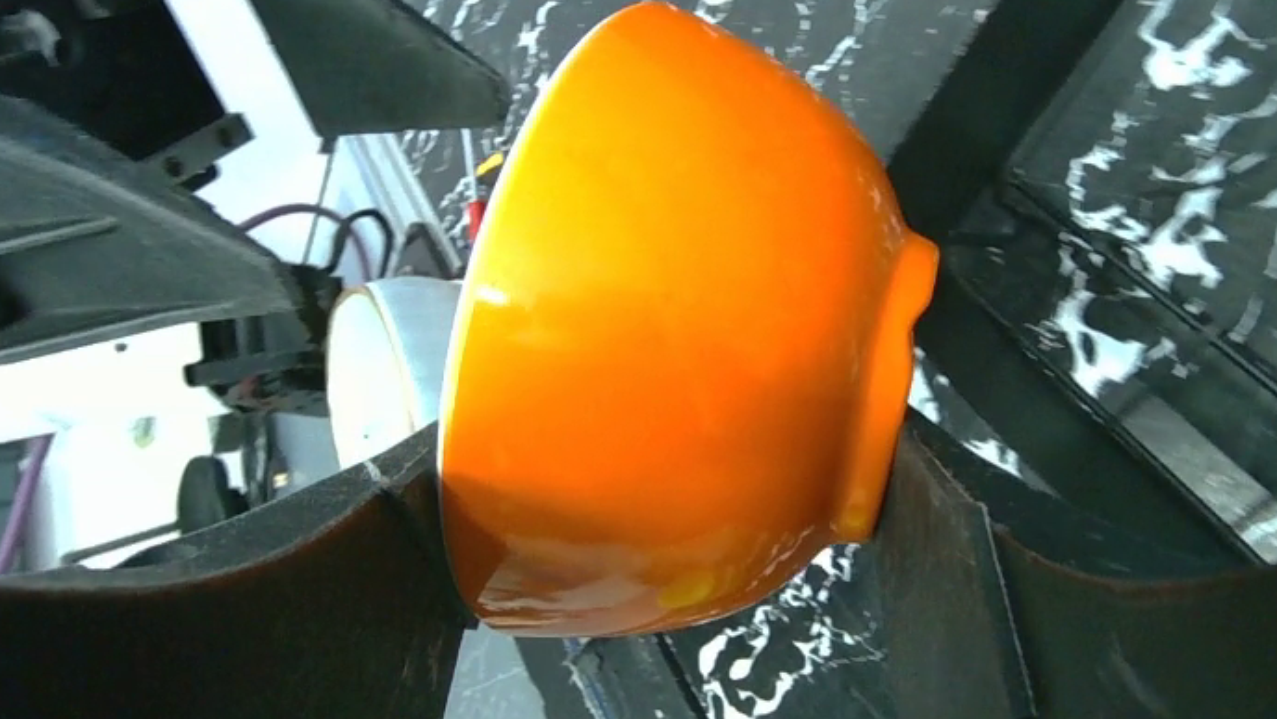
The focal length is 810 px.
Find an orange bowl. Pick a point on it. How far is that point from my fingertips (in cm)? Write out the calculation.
Where the fingertips would meet: at (684, 410), depth: about 14.9 cm
Orange bowl: at (700, 279), depth: about 10.3 cm
Ahead = object depth - fingertip depth = 10.3 - 14.9 = -4.6 cm
Right of the fingertips: about 0.4 cm
Down from the fingertips: about -2.2 cm
Total distance = sqrt(ahead^2 + right^2 + down^2) = sqrt((-4.6)^2 + 0.4^2 + (-2.2)^2) = 5.1 cm
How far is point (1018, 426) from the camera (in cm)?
25.3
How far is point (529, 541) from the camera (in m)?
0.104
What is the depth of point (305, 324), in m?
0.440
